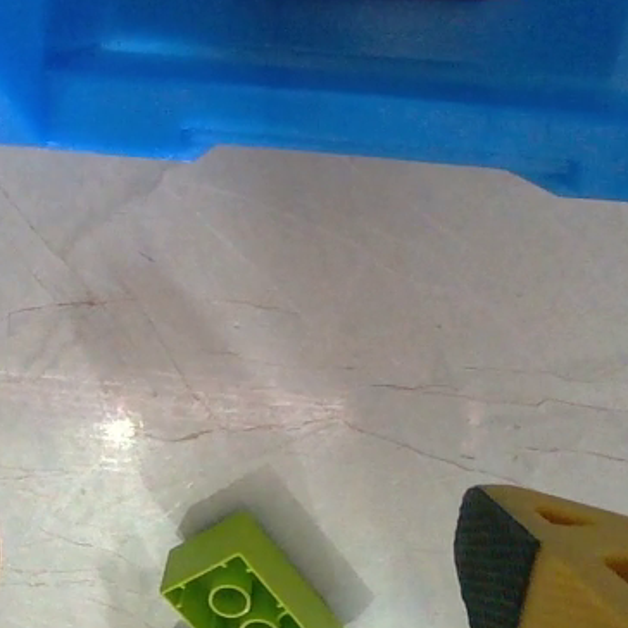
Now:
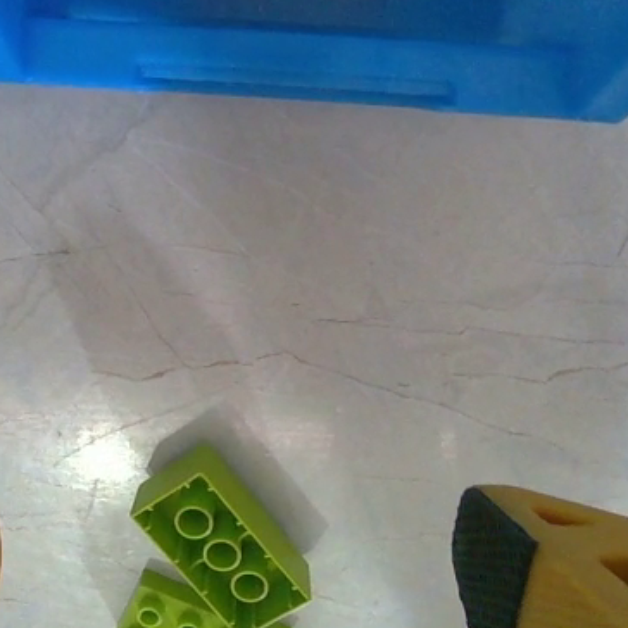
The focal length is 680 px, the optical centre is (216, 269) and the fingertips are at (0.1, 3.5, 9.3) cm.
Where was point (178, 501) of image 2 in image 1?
[213, 578]
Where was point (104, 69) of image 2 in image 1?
[136, 132]
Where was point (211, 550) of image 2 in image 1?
out of view
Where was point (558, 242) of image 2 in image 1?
out of view
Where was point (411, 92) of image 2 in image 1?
[520, 168]
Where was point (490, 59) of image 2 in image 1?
[624, 132]
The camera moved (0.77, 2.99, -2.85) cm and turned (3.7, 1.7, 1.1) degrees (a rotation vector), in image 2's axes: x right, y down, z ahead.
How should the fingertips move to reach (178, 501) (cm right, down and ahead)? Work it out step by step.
Match in image 1: (213, 578)
Lens distortion: small
Corrected for the turn = (213, 578) rotated by (-3.7, -1.7, -1.1) degrees = (199, 633)
Parallax in y = 633 − 501 = 132 px
Pixels from centre = 633 − 269 = 364 px
Depth = (focal length × move down − pixels from centre × move ahead) ÷ parallax = (680 × 2.99 − 364 × (-2.85)) ÷ 132 = (2033.2 − (-1037.4)) ÷ 132 = 3070.6 ÷ 132 = 23.3 cm
Right of the camera = (x − centre x) × depth ÷ focal length = (178 − 216) × 23.3 ÷ 680 = -1.3 cm
Down from the camera = (y − centre y) × depth ÷ focal length = (501 − 269) × 23.3 ÷ 680 = 7.9 cm
From the fingertips = (right, down, depth) − fingertips = (-1.3, 7.9, 23.3) − (0.1, 3.5, 9.3) = (-1.4, 4.4, 14.0) cm
Is that point where the fingertips would close? no
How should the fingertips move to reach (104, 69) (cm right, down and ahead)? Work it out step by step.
Match in image 1: (136, 132)
Lens distortion: small
Corrected for the turn = (136, 132) rotated by (-3.7, -1.7, -1.1) degrees = (114, 178)
Parallax in y = 178 − 69 = 109 px
Pixels from centre = 178 − 269 = -91 px
Depth = (focal length × move down − pixels from centre × move ahead) ÷ parallax = (680 × 2.99 − (-91) × (-2.85)) ÷ 109 = (2033.2 − 259.35) ÷ 109 = 1773.85 ÷ 109 = 16.3 cm
Right of the camera = (x − centre x) × depth ÷ focal length = (104 − 216) × 16.3 ÷ 680 = -2.7 cm
Down from the camera = (y − centre y) × depth ÷ focal length = (69 − 269) × 16.3 ÷ 680 = -4.8 cm
From the fingertips = (right, down, depth) − fingertips = (-2.7, -4.8, 16.3) − (0.1, 3.5, 9.3) = (-2.8, -8.3, 7.0) cm
Is that point where the fingertips would close? no
